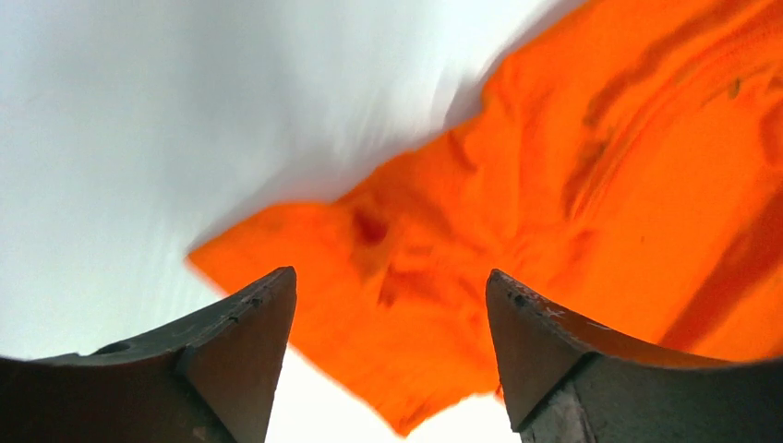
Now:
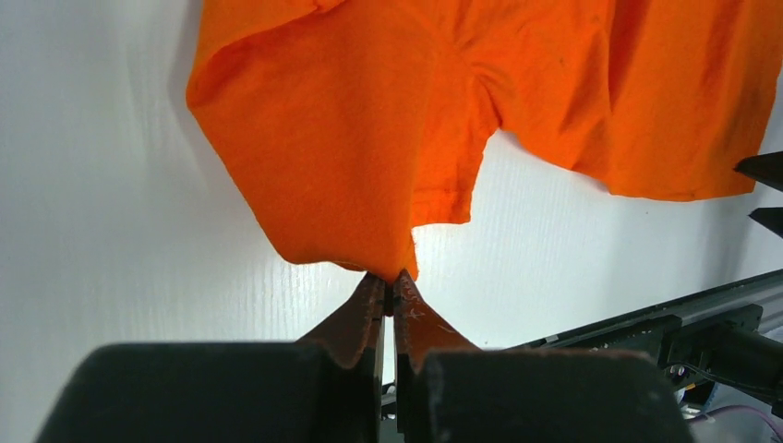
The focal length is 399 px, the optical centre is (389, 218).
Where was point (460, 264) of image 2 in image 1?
out of view
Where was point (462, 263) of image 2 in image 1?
out of view
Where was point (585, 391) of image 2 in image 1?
on the gripper
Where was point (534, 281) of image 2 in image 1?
out of view
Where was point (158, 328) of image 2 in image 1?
out of view
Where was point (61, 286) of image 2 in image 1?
out of view
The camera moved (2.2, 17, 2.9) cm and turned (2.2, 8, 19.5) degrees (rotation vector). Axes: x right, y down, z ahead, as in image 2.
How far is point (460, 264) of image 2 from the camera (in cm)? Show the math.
Match in image 1: out of view, so can't triangulate
Depth ~ 25.6 cm
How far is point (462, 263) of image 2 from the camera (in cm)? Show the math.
Match in image 1: out of view, so can't triangulate
Depth ~ 25.6 cm
